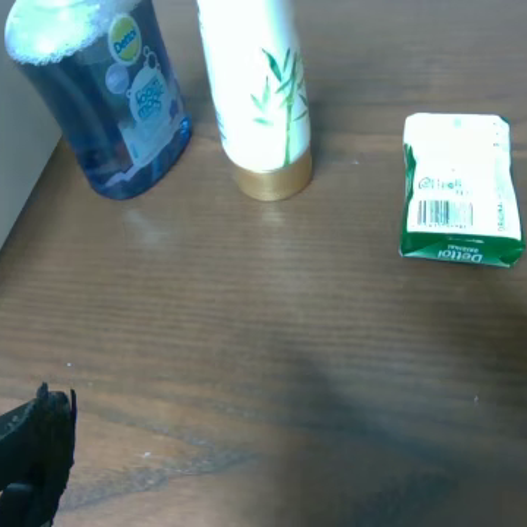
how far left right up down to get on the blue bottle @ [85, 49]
4 inches to the left and 3 inches up
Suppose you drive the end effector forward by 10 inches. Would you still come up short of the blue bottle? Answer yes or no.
no
